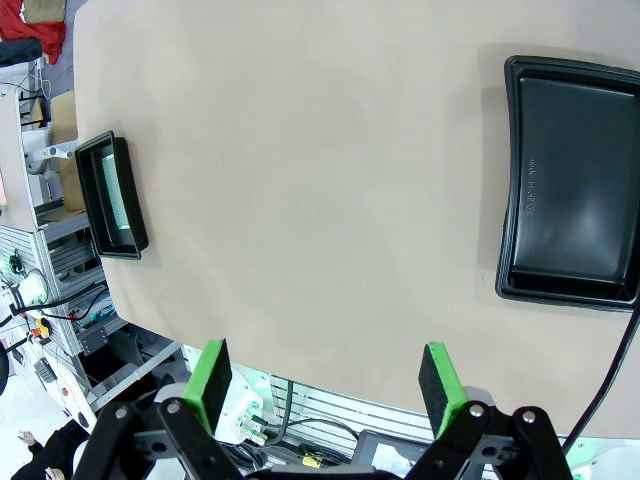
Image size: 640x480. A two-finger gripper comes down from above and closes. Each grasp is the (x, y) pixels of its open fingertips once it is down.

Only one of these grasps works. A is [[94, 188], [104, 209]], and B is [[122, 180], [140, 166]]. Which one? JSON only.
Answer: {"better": "B", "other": "too_narrow"}

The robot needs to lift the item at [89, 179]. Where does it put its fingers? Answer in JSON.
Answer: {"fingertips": [[109, 160], [112, 116]]}

